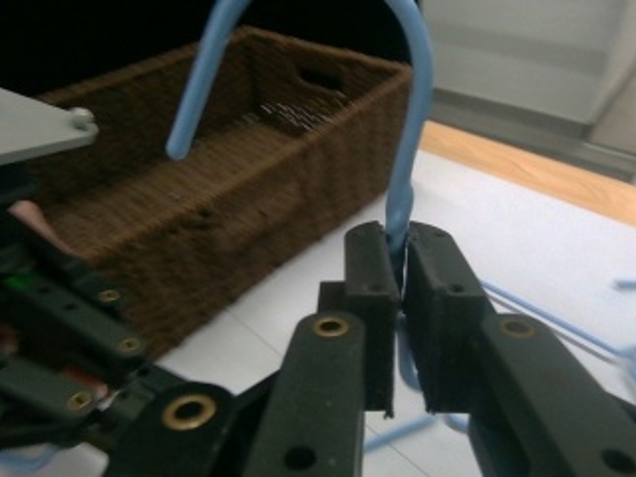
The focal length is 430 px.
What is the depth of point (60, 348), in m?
0.158
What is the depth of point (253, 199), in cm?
32.1
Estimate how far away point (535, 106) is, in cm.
173.5
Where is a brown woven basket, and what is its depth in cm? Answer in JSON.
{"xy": [187, 225], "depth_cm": 28.7}
